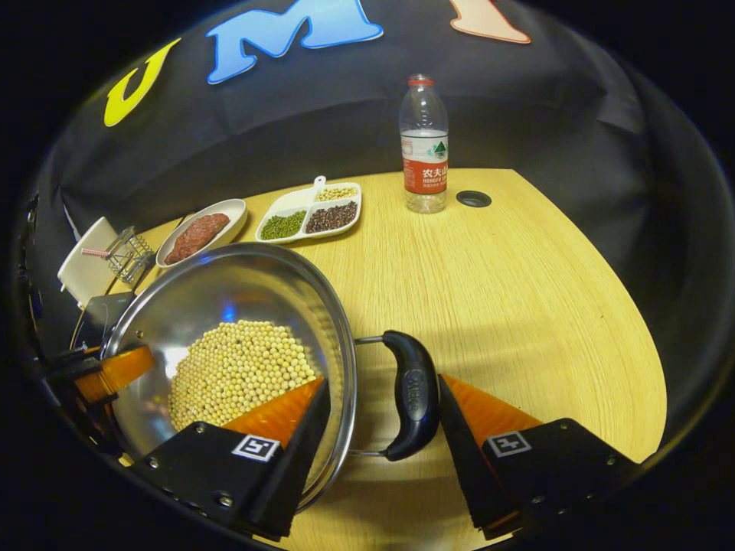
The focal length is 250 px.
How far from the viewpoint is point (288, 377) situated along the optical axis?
170 millimetres

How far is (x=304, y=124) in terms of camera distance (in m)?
0.367

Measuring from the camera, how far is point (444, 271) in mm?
239

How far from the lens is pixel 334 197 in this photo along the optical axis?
0.378m

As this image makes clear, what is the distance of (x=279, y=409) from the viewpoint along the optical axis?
9.6cm

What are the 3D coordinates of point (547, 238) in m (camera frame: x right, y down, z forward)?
(0.225, -0.055, 0.248)

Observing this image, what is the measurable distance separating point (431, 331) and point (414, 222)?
179 mm

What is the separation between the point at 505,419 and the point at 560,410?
0.099 m

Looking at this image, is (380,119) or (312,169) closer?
(380,119)

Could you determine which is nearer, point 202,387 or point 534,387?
point 534,387

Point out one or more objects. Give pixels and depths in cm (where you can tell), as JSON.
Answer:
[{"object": "water bottle", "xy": [424, 153]}, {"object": "pot", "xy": [231, 298], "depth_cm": 21.9}]

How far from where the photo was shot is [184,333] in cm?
20.8

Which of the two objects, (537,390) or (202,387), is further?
(202,387)

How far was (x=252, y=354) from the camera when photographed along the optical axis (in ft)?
0.622

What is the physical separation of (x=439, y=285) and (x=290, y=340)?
0.481 feet

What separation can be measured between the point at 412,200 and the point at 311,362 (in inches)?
10.26

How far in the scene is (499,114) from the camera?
31.3 centimetres

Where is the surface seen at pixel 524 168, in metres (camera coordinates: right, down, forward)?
(0.327, -0.259, 0.396)
